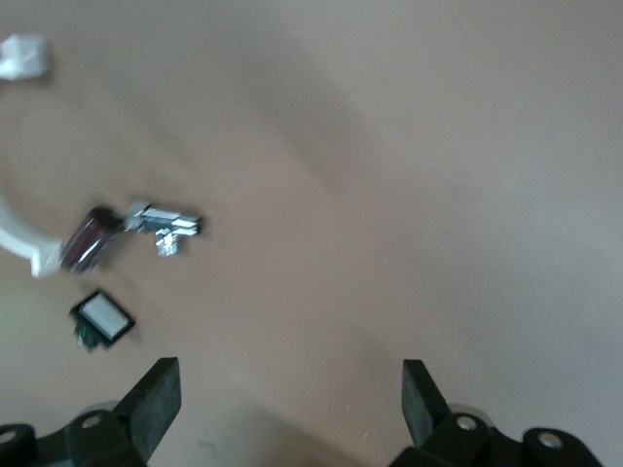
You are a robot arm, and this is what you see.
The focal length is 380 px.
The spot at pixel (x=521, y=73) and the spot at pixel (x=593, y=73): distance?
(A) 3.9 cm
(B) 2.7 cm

A

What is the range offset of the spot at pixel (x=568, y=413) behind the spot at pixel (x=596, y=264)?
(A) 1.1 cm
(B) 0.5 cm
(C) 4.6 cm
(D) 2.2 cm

C

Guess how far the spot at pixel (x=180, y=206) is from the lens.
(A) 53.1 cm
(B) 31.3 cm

B

